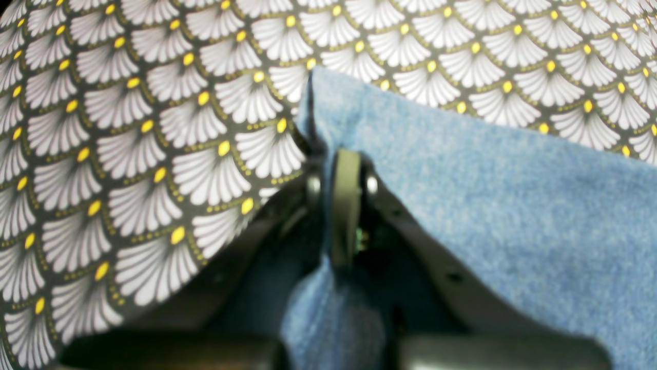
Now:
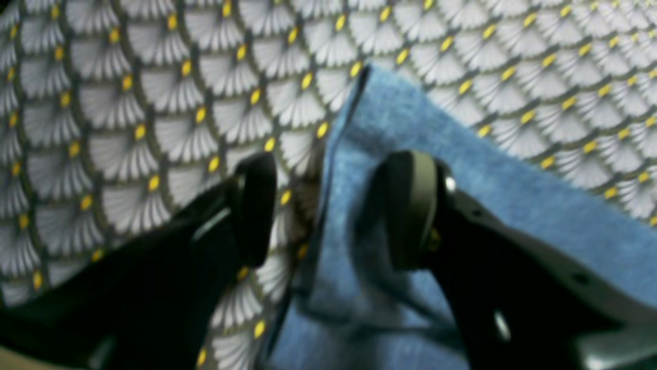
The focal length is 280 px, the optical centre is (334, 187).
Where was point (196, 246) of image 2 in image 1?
on the gripper
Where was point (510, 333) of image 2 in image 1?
on the gripper
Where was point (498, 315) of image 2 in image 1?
on the gripper
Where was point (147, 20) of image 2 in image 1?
out of view
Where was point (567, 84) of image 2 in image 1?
out of view
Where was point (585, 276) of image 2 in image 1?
on the gripper
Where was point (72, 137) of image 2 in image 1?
out of view
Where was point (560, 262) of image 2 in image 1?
on the gripper
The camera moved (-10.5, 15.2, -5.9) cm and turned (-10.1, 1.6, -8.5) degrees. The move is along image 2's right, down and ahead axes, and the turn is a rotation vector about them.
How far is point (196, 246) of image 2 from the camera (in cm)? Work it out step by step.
In image 1: it moves with the camera, so can't triangulate
Depth ≈ 7.0 cm
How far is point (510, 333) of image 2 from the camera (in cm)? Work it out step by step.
In image 1: it moves with the camera, so can't triangulate
Depth ≈ 6.5 cm
